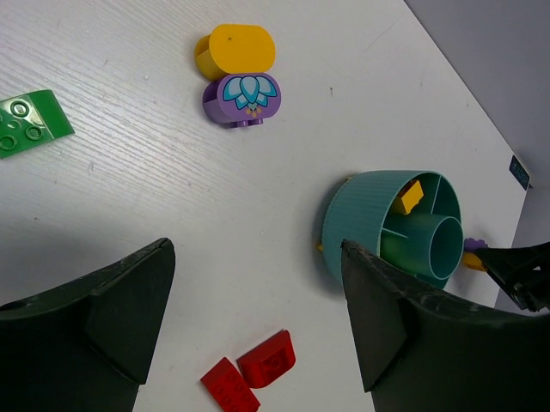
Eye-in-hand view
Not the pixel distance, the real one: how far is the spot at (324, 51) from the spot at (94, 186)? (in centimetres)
27.3 cm
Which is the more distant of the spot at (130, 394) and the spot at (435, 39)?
The spot at (435, 39)
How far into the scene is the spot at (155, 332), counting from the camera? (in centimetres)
12.8 cm
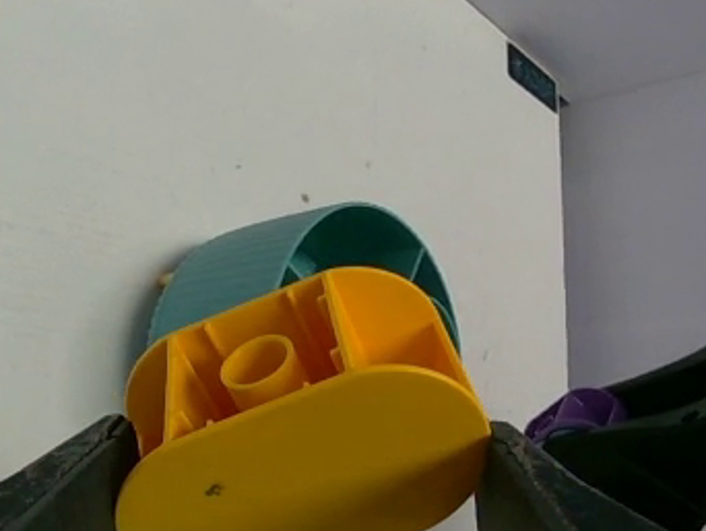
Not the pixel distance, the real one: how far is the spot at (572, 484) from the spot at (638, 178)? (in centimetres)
78.1 cm
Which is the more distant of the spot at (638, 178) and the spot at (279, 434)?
The spot at (638, 178)
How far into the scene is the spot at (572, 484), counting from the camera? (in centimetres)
10.8 cm
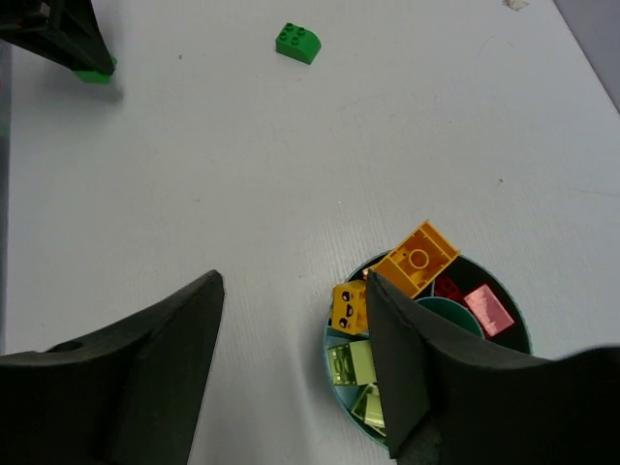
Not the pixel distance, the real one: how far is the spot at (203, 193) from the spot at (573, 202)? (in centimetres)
39.9 cm
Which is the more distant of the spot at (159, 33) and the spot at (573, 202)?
The spot at (159, 33)
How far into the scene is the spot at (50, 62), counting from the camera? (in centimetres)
47.0 cm
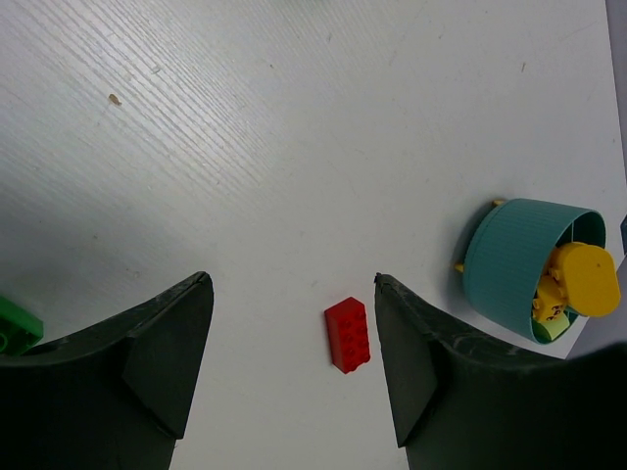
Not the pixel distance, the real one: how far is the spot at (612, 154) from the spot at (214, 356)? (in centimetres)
67.2 cm
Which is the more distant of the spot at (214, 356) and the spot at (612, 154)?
The spot at (612, 154)
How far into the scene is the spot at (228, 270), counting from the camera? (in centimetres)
28.0 cm
